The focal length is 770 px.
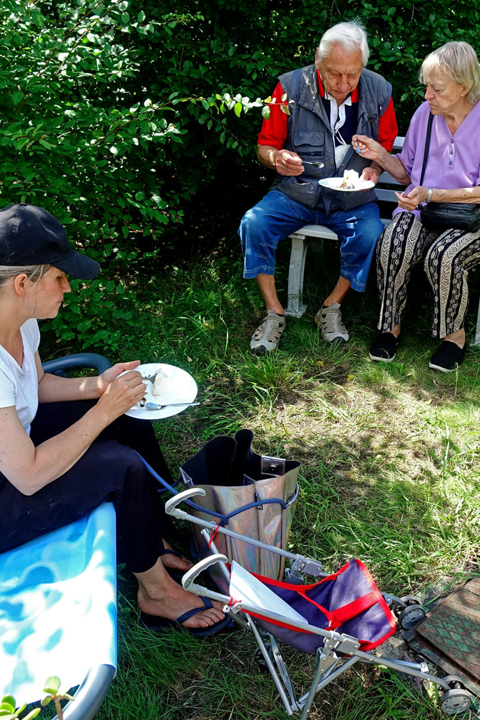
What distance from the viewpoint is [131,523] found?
8.40 feet

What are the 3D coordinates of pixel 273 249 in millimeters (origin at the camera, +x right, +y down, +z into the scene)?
(196, -646, 4488)

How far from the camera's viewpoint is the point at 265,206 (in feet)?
14.7

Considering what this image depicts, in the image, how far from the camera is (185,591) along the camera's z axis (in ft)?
9.15

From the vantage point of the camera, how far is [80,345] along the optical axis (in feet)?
13.3

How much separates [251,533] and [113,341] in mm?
1431

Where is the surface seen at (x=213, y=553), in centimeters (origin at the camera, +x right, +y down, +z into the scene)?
(-8, 60, 246)

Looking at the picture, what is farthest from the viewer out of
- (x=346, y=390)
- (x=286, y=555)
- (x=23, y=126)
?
(x=346, y=390)

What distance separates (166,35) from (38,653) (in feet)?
12.0

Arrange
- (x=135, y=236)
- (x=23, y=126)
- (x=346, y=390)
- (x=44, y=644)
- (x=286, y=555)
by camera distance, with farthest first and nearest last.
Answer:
1. (x=135, y=236)
2. (x=346, y=390)
3. (x=23, y=126)
4. (x=286, y=555)
5. (x=44, y=644)

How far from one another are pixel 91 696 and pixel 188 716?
0.68 m

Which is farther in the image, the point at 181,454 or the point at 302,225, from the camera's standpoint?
the point at 302,225

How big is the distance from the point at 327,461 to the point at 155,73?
8.97ft

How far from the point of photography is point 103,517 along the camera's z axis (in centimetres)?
245

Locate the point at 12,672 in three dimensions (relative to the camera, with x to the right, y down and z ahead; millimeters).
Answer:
(-595, 812, 2084)

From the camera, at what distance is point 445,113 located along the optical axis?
4207 millimetres

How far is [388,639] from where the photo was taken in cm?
273

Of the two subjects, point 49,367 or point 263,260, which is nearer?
point 49,367

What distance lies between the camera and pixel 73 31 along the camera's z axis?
11.1ft

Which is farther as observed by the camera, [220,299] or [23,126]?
[220,299]

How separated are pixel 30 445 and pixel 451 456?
203cm

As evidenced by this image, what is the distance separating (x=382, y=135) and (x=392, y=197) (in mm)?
436

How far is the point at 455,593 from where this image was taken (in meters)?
2.89
